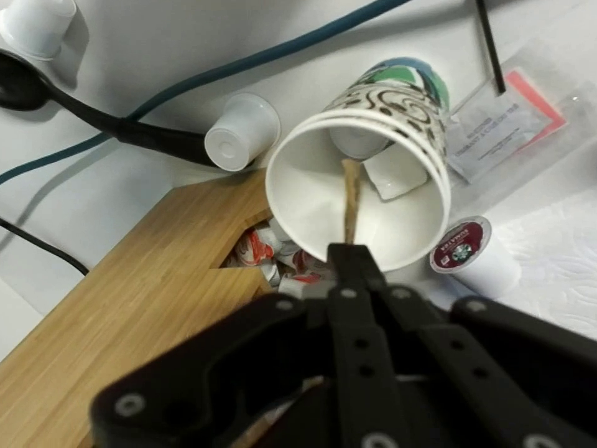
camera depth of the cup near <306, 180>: 25.0 centimetres
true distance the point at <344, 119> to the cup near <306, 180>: 5.9 centimetres
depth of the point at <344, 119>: 19.7 centimetres
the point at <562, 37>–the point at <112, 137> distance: 34.9 centimetres
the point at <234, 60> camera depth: 32.2 centimetres
